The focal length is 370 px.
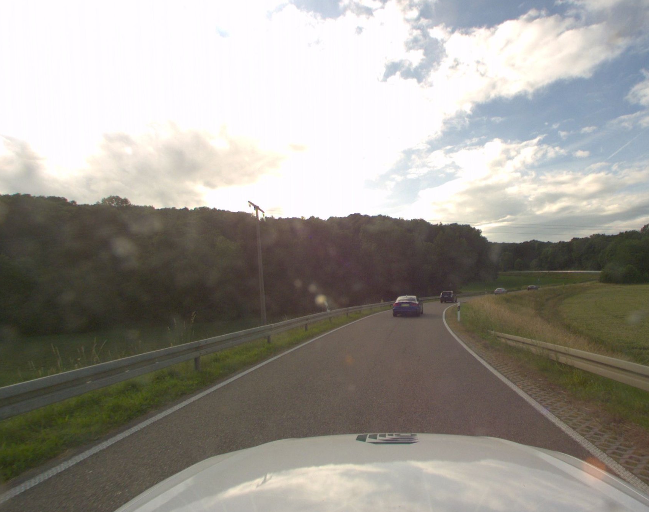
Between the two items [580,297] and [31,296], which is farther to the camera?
[31,296]

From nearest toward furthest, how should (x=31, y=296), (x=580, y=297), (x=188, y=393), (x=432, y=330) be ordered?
(x=188, y=393)
(x=432, y=330)
(x=580, y=297)
(x=31, y=296)

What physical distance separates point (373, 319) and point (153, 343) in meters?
54.0

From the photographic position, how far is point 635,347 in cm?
2589

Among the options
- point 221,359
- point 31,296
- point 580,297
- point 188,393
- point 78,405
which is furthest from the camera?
point 31,296

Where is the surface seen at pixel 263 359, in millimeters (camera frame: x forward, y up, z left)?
(9095, -2484, 1404)

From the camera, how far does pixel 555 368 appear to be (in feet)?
20.5

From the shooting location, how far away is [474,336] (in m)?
12.1

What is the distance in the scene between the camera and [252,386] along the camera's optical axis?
631 cm

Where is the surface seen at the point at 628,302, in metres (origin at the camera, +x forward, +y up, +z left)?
(54.95, -7.40, -51.36)

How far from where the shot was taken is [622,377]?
435cm

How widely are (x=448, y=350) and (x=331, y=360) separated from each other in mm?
3325

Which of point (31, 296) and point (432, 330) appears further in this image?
point (31, 296)

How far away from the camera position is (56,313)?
87.3 metres

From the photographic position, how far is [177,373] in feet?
23.7

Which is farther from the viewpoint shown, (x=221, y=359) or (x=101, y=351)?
(x=101, y=351)

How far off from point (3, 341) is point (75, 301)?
43.9 feet

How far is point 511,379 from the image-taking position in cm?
599

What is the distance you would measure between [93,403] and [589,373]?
7685 mm

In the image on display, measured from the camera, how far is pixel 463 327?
49.1 ft

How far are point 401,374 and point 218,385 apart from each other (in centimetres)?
326

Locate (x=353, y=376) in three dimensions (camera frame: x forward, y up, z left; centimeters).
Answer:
(678, -222, -58)

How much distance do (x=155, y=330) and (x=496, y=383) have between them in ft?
284
